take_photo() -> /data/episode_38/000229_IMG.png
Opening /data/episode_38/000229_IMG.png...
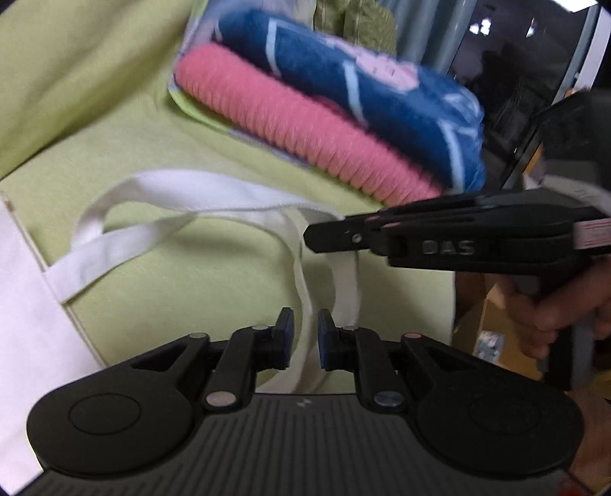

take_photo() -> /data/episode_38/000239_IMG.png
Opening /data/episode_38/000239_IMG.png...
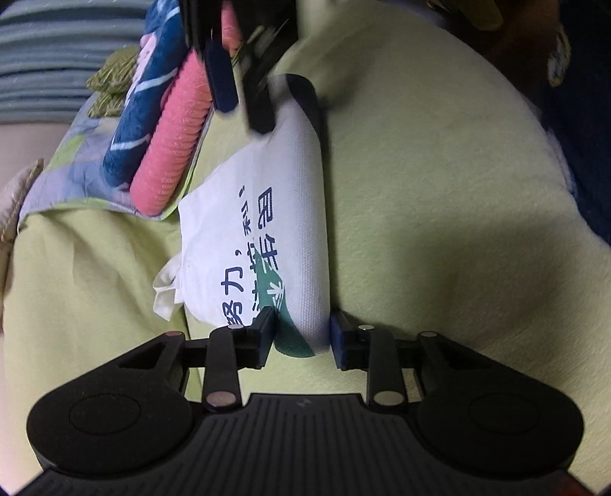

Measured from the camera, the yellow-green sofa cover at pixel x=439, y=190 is 121 mm away.
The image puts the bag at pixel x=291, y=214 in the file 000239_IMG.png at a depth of 159 mm.
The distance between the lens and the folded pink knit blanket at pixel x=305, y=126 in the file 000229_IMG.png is 360 mm.
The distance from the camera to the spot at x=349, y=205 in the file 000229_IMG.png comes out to 385 mm.
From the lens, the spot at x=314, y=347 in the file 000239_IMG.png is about 151 mm away.
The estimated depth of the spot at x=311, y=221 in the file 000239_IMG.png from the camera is 158 mm.
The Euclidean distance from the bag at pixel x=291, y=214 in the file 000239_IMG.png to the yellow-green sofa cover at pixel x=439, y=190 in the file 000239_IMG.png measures 81 mm.
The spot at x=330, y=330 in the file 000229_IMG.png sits 110 mm from the camera.
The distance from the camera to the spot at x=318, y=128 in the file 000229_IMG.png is 358 mm.
